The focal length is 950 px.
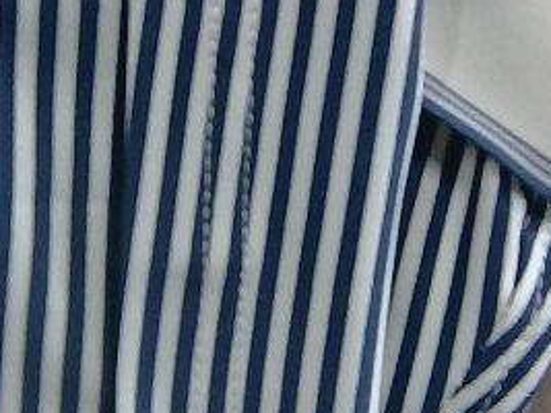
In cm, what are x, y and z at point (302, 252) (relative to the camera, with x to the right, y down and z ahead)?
(0.4, 0.7, 15.4)

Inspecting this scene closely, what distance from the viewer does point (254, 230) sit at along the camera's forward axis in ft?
0.50

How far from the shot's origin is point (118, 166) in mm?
155

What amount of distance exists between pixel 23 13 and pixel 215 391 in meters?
0.07

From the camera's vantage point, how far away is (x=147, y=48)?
0.484ft

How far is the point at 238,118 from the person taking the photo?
151mm

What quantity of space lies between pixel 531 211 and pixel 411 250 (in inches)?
0.86

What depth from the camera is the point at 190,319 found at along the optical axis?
0.507ft

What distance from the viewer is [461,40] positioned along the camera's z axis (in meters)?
0.16

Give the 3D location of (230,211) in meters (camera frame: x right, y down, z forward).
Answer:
(-0.007, 0.001, 0.153)

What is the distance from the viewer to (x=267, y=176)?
15.2 centimetres

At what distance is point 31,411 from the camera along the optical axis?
155mm

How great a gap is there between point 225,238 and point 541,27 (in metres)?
0.06

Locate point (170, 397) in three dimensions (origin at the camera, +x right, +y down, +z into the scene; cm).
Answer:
(-1.7, 3.0, 15.6)

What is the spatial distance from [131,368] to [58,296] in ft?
0.05

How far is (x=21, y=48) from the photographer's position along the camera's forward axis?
0.486ft

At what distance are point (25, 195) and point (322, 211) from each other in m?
0.05
